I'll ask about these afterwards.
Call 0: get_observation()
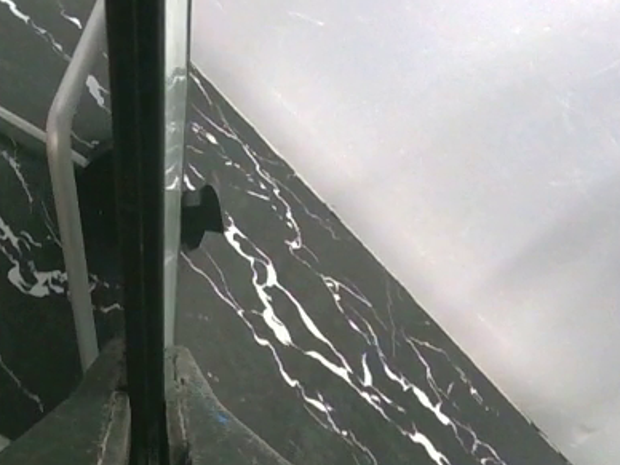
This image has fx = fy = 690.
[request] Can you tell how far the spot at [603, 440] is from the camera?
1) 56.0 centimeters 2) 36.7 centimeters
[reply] 1
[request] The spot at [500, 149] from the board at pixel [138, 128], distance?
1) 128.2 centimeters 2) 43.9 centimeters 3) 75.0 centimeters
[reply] 2
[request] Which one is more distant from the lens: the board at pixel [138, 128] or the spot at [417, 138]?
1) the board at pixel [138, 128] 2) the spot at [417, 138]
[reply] 2
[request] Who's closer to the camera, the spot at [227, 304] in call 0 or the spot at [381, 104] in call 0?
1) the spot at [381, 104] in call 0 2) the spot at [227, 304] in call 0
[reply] 2
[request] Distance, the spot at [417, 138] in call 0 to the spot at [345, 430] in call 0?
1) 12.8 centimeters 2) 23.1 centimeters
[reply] 2
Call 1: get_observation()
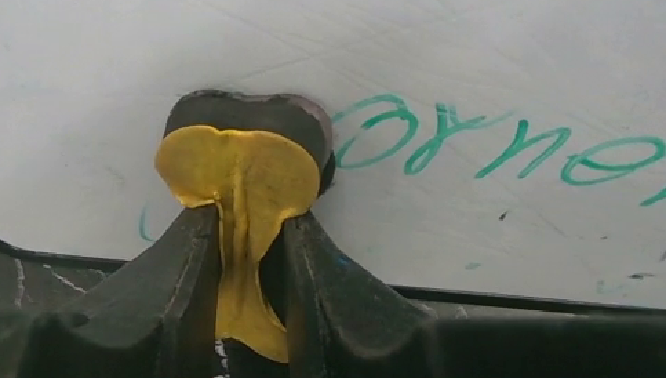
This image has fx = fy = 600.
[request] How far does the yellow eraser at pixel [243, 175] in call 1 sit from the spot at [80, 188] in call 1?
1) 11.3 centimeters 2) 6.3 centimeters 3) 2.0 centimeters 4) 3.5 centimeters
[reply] 2
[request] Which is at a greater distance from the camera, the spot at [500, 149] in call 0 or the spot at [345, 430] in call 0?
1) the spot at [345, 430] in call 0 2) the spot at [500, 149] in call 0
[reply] 2
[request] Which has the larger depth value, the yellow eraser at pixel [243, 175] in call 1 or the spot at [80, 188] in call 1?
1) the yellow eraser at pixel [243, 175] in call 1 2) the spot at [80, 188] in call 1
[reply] 2
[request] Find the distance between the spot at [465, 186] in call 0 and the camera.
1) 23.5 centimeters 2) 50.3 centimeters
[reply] 2
